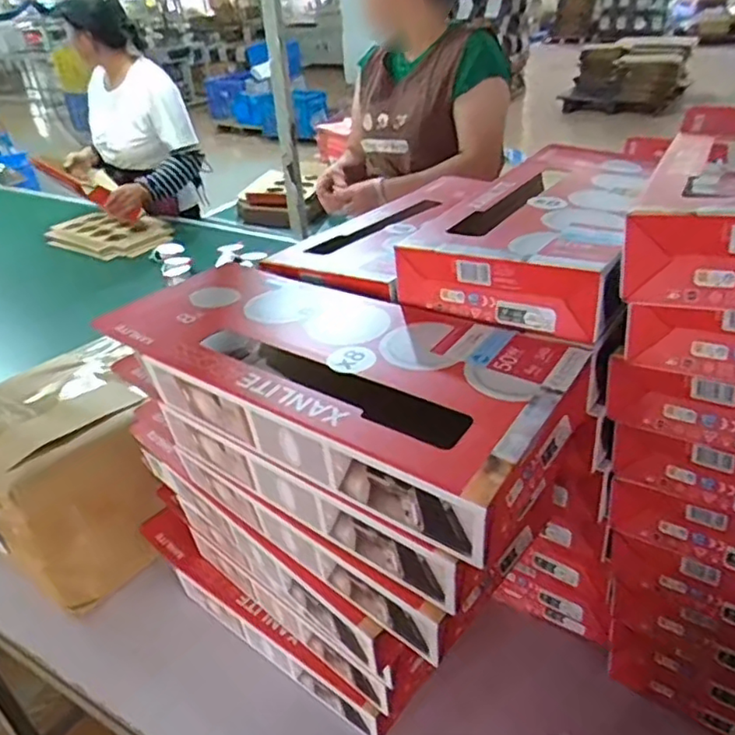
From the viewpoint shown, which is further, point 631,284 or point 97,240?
point 97,240

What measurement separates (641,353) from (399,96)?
118.9cm

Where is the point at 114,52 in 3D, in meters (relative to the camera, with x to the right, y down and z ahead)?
(-0.769, -0.956, 1.867)

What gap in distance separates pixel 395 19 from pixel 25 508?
1.491 m

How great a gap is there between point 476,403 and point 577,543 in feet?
0.919

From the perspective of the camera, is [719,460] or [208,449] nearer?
[719,460]

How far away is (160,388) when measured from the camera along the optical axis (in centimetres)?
54.3

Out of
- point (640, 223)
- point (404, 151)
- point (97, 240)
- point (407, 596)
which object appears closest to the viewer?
point (640, 223)

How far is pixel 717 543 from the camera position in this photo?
0.518 m

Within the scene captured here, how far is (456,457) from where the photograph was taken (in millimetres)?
391

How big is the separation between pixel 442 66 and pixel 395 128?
171 mm

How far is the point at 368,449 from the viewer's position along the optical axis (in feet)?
1.329

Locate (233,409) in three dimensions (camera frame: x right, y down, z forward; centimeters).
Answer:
(-10.4, 3.2, 47.7)

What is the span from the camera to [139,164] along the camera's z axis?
197.0 centimetres

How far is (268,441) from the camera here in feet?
1.553

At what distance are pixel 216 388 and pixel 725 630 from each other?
0.497m

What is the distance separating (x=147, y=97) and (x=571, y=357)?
1.854 metres

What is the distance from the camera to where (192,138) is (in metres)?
1.970

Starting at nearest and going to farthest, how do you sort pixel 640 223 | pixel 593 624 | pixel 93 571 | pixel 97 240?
1. pixel 640 223
2. pixel 593 624
3. pixel 93 571
4. pixel 97 240

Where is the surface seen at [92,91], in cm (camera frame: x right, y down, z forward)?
(-89.3, -89.5, 199.6)

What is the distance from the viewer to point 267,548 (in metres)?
0.580

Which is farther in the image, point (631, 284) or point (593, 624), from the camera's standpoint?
point (593, 624)

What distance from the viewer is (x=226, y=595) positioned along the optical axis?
0.764 m
